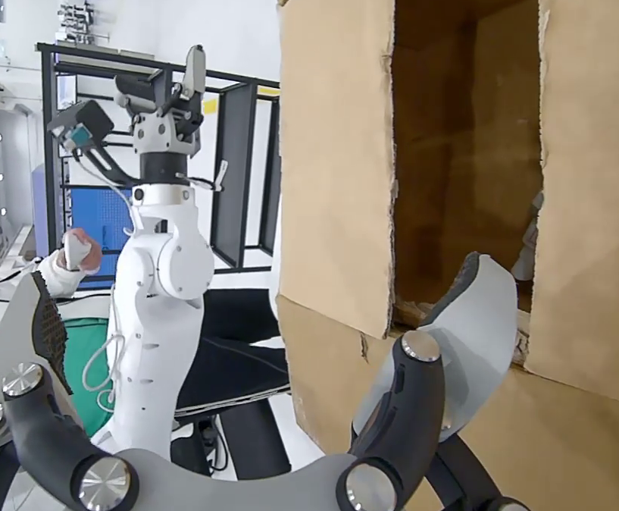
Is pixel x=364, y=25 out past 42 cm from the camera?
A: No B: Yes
A
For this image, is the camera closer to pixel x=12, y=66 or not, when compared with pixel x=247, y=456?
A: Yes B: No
B
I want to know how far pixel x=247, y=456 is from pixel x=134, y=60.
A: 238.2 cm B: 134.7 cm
B
